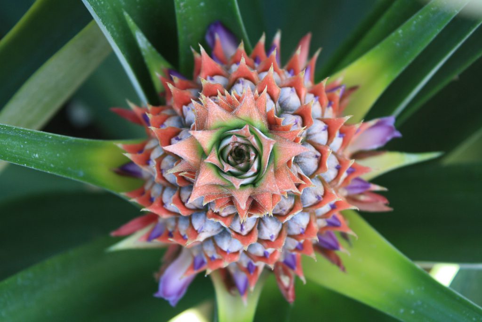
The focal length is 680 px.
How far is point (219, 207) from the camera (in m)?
0.205
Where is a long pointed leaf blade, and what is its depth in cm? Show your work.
Pixel: (393, 161)
Edge pixels: (357, 162), (440, 153)
Apparent span = √((440 − 357)² + (162 − 153)²) = 83 px
Physical span ≈ 3.0 cm
Depth = focal length × physical span / apparent span = 680 × 3.0 / 83 = 24.6 cm
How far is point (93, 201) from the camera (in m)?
0.312
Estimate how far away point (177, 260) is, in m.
0.239
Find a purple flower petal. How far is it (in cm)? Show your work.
Pixel: (175, 279)
Edge pixels: (166, 300), (188, 250)
Apparent span = √((188 − 166)² + (300 − 250)²) = 55 px
Physical span ≈ 1.9 cm
Depth = focal length × physical span / apparent span = 680 × 1.9 / 55 = 23.5 cm
